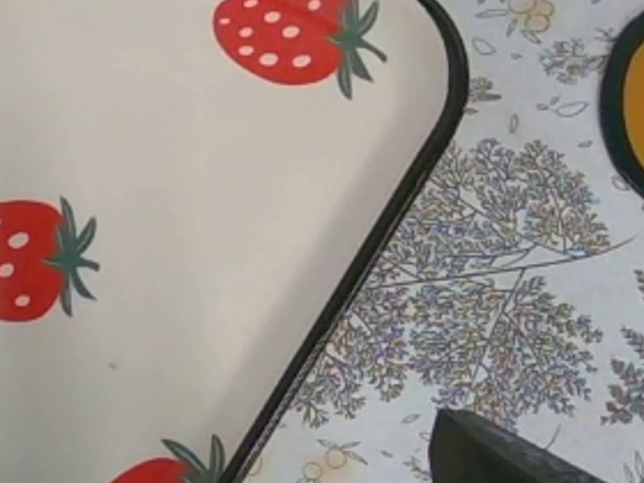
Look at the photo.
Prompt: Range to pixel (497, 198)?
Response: 36.5 cm

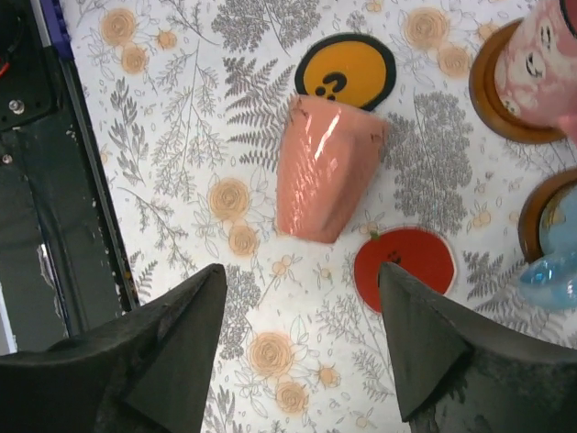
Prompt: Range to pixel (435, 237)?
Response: 33.9 cm

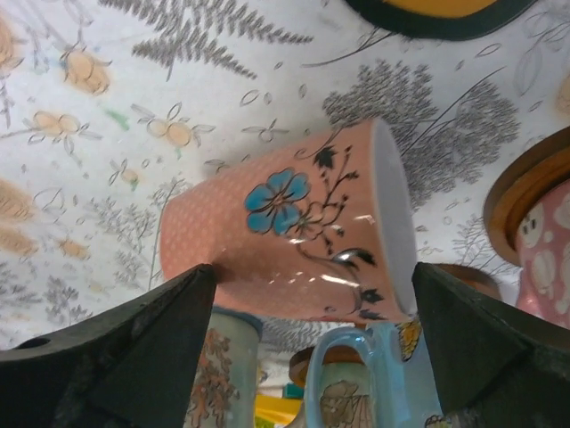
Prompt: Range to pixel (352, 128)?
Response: 14.0 cm

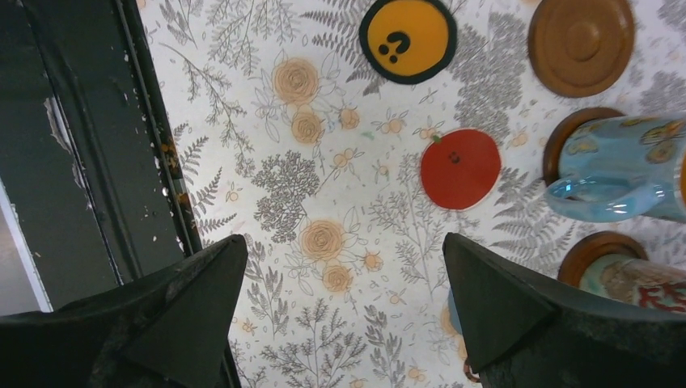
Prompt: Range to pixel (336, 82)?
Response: 31.3 cm

